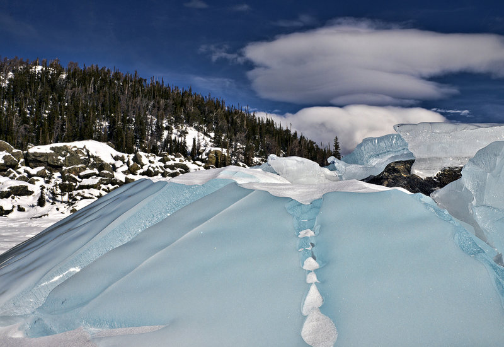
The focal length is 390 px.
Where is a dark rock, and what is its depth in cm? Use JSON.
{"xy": [412, 180], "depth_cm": 482.4}
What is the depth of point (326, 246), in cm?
312.8
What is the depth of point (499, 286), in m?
2.732
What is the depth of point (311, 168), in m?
5.541
